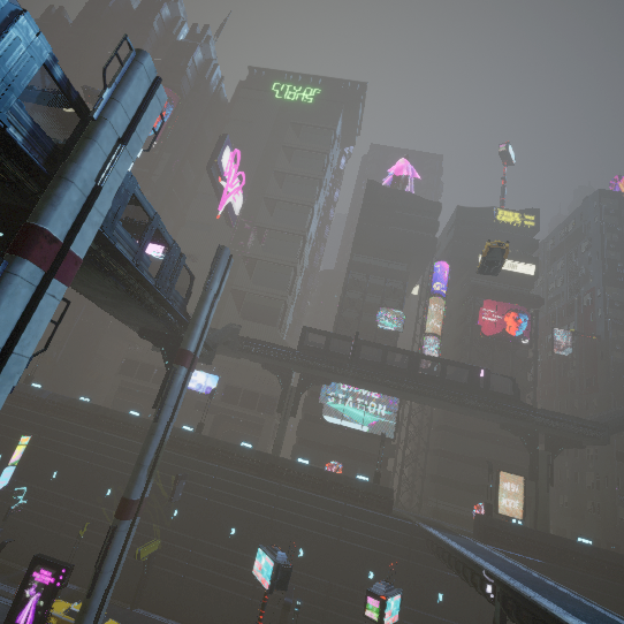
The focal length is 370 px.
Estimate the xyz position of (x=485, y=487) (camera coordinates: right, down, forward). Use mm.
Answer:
(20200, 20553, 44582)

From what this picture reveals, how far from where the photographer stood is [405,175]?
6194cm

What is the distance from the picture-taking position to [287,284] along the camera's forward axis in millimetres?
58185

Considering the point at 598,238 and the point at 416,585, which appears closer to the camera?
the point at 416,585

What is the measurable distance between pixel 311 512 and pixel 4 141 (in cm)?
3323

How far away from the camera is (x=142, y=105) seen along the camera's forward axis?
13684mm

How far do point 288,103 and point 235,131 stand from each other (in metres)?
12.3

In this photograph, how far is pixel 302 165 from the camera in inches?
2627

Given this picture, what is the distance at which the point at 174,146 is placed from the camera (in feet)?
223

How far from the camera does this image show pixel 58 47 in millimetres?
72928

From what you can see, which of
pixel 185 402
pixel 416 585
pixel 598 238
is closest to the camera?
pixel 416 585

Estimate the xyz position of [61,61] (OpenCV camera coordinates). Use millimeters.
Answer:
(-51605, -51543, 72589)

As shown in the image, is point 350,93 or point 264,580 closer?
point 264,580

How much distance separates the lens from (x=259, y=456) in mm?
35224

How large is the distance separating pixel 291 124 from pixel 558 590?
73167 mm

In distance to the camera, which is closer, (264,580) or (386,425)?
(264,580)

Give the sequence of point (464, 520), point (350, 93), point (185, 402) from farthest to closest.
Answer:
point (350, 93)
point (185, 402)
point (464, 520)

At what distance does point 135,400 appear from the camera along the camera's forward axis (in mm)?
51048

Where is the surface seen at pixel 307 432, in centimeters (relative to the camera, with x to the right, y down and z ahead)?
(-62, 1470, 4546)

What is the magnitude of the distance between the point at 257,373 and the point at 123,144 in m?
43.5

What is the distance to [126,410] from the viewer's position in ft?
166

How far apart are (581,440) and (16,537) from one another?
178 ft

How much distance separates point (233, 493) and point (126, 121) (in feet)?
102
